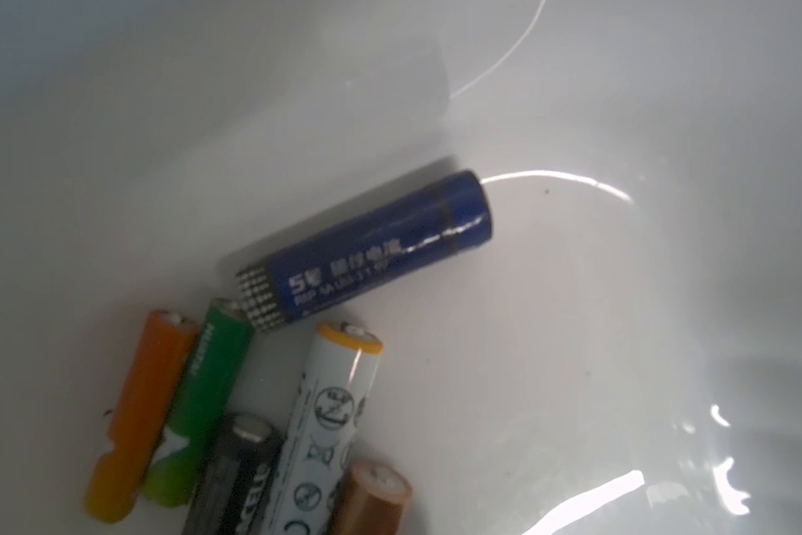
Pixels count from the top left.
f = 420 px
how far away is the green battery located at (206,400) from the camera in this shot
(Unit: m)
0.086

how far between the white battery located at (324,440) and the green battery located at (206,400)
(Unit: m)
0.025

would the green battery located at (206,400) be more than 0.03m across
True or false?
False

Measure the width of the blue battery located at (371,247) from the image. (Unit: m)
0.013

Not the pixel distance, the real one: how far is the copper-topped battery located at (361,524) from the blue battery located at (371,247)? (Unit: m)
0.051

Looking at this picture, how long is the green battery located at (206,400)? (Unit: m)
0.043

